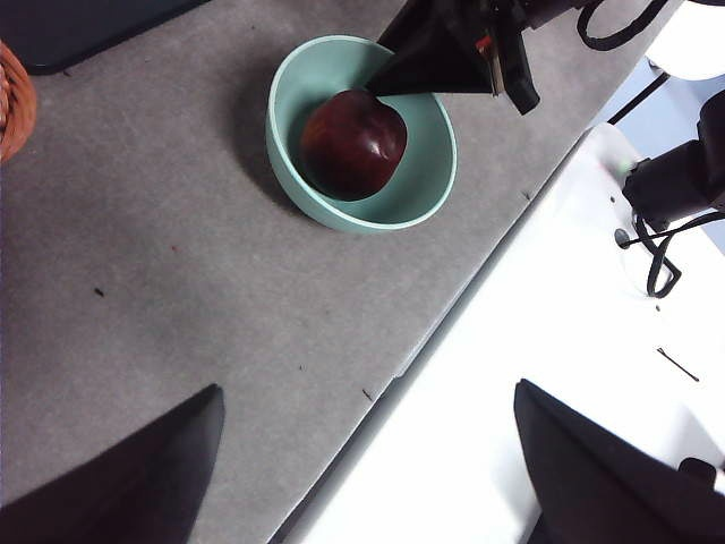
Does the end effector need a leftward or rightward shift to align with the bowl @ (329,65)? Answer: left
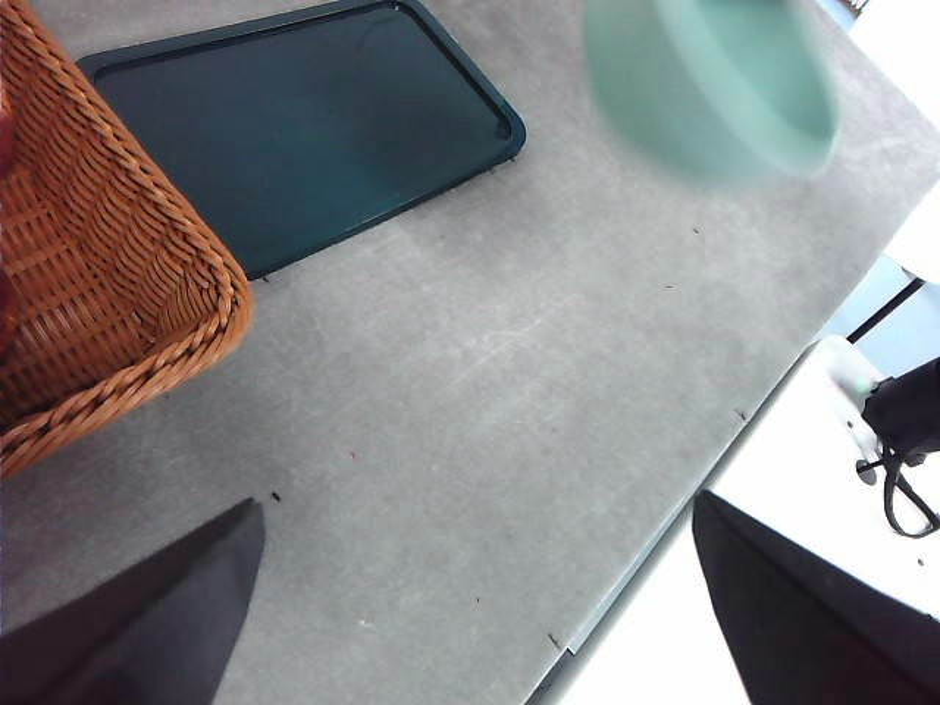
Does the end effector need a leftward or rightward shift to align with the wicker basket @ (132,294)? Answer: left
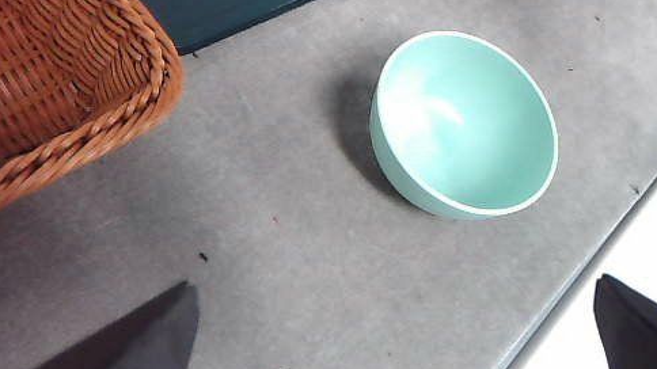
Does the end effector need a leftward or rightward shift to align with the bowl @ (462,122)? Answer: right
